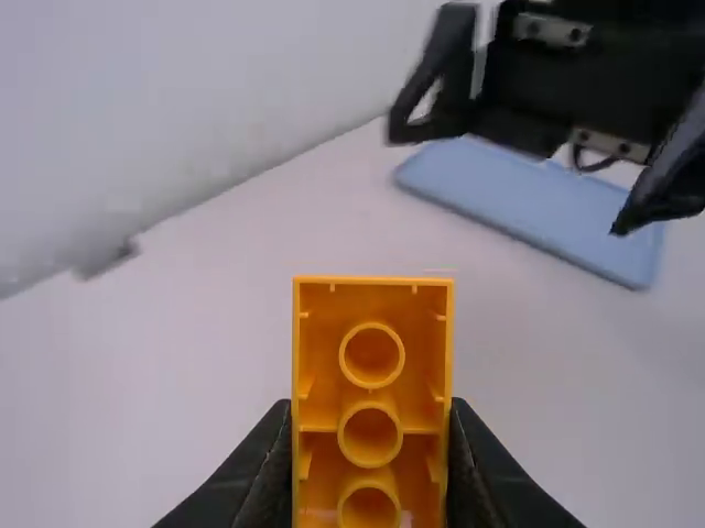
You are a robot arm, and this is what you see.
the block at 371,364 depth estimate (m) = 0.089
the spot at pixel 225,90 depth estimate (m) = 0.519
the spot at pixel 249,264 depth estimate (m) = 0.463
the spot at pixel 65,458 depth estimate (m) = 0.289
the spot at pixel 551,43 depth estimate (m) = 0.204
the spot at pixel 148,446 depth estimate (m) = 0.304
